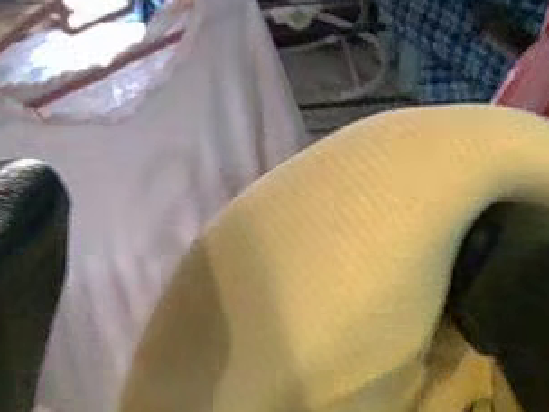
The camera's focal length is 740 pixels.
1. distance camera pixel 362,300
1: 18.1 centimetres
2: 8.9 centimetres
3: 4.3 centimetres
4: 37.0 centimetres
2: 8.9 centimetres
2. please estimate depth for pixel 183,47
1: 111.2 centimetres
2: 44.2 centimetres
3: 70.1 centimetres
3: 70.1 centimetres
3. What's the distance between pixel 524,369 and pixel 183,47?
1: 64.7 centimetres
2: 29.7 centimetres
1: 64.7 centimetres
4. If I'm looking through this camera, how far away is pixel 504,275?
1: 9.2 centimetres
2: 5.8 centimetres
1: 9.2 centimetres
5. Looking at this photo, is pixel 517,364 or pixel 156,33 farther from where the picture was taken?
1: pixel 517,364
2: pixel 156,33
2: pixel 156,33
